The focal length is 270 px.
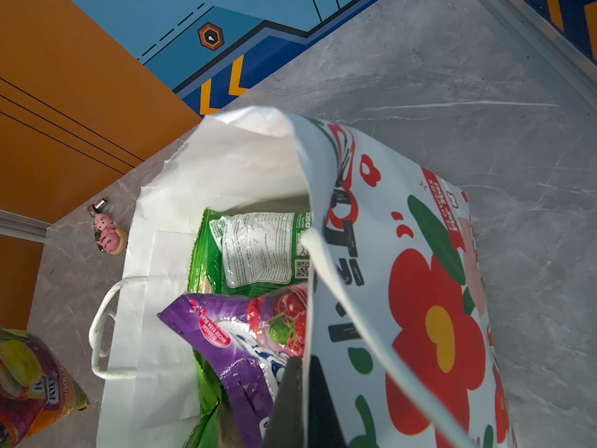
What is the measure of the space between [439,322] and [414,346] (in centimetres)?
2.9

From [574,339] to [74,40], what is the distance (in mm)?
764

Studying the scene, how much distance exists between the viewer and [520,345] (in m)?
0.26

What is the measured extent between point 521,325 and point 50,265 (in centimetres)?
98.2

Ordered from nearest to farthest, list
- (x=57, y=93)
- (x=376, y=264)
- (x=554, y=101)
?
(x=376, y=264) < (x=554, y=101) < (x=57, y=93)

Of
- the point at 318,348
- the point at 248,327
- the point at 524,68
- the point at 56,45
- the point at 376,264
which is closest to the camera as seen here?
the point at 318,348

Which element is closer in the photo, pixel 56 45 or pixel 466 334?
pixel 466 334

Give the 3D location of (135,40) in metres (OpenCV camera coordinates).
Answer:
(-0.284, -0.301, 0.466)

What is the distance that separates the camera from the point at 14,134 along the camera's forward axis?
55.8 centimetres

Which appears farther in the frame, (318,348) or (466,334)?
(466,334)

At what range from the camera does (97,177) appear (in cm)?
69.9

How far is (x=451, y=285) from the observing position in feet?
0.54

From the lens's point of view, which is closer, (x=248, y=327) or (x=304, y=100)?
(x=248, y=327)

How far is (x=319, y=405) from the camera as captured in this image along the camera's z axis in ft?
0.23

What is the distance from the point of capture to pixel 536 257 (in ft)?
0.90

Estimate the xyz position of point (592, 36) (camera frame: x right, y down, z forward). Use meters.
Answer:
(0.374, -0.224, 0.331)

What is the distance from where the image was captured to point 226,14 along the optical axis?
1.519 feet

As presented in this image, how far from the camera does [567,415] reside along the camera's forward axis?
235mm

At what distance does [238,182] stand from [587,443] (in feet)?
1.13

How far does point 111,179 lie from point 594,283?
35.85 inches

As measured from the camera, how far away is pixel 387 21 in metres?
0.45

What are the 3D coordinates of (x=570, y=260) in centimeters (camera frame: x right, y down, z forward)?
(26.7, 3.3, 26.1)
